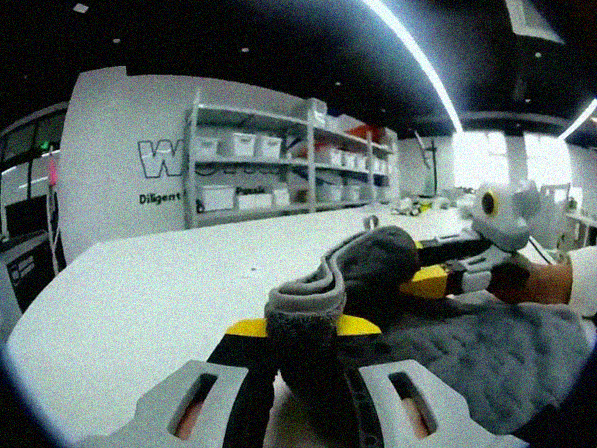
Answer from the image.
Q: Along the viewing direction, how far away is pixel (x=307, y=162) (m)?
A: 2.60
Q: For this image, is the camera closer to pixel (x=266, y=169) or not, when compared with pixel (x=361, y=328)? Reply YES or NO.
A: NO.
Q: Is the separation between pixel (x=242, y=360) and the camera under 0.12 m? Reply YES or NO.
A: YES.
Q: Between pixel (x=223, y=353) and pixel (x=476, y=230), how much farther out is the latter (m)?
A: 0.11
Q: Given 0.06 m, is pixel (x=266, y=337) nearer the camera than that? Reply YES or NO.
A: NO.
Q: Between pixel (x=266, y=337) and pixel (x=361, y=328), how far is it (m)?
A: 0.04
